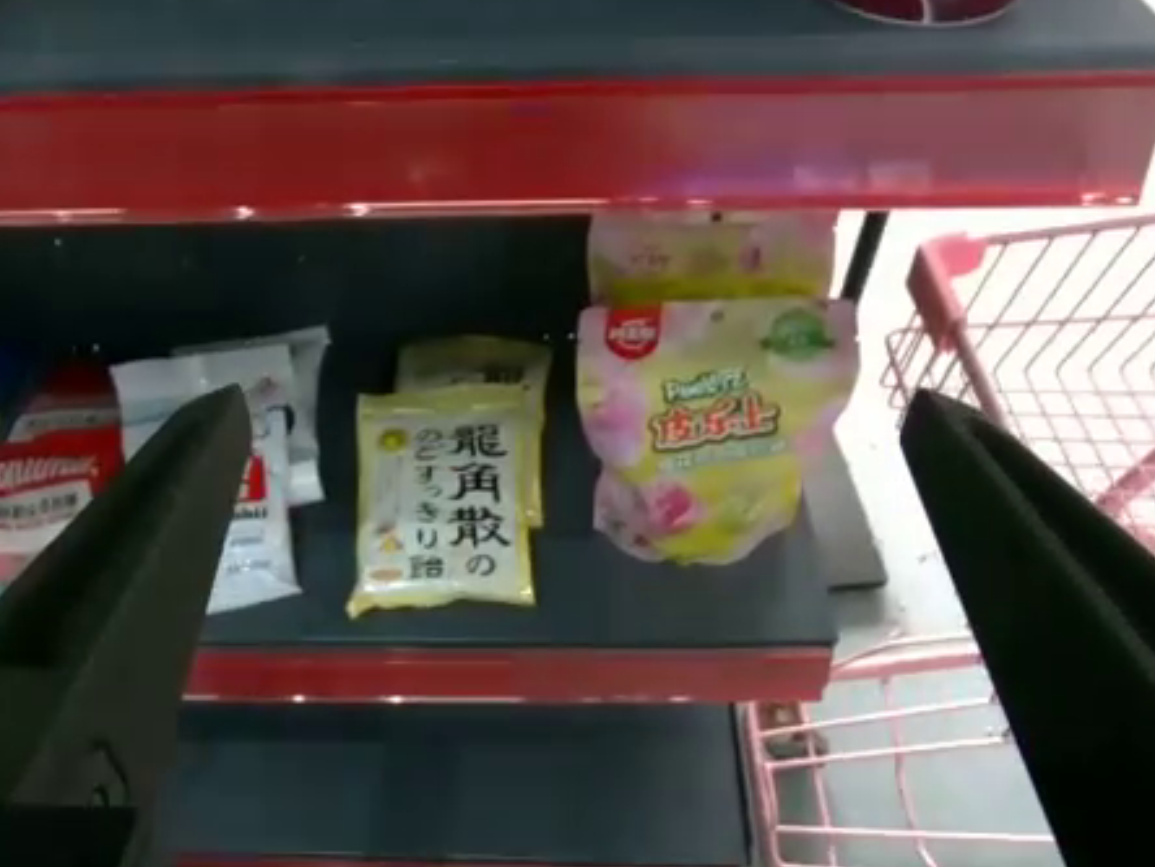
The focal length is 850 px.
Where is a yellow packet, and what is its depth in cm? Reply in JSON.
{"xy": [443, 550], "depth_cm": 61.8}
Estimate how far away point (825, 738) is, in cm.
108.6
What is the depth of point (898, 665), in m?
0.989
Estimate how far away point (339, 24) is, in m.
0.274
